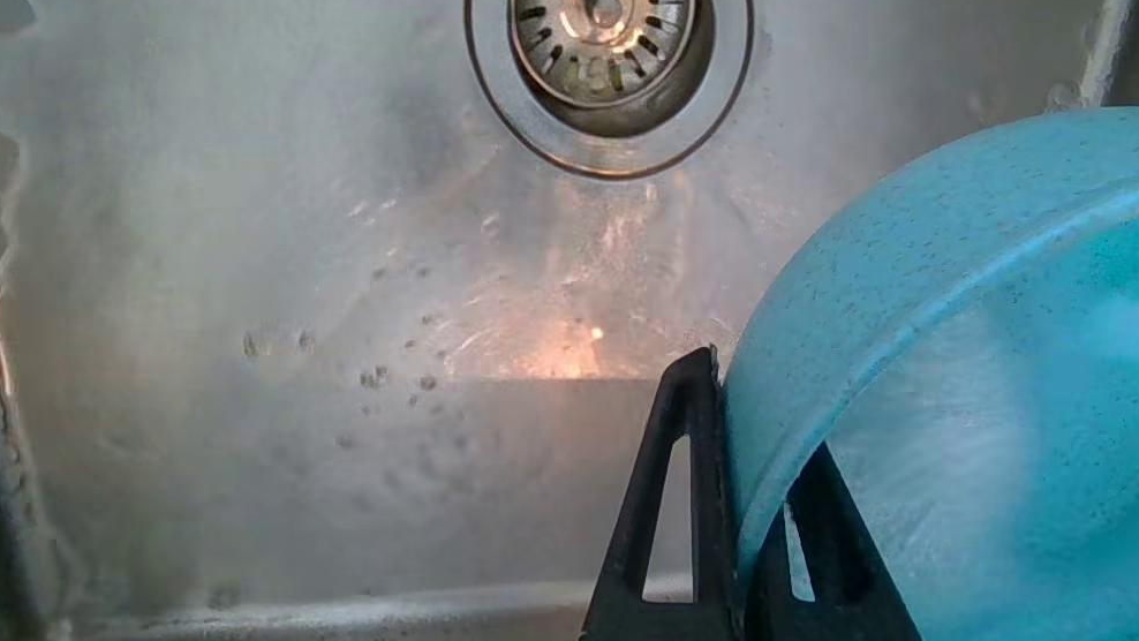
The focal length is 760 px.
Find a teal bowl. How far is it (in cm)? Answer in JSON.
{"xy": [1064, 336], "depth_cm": 14.2}
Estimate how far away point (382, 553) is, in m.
0.357
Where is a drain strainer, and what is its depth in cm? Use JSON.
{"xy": [597, 34], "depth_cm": 31.6}
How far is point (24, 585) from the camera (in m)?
0.308
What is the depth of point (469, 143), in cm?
31.3
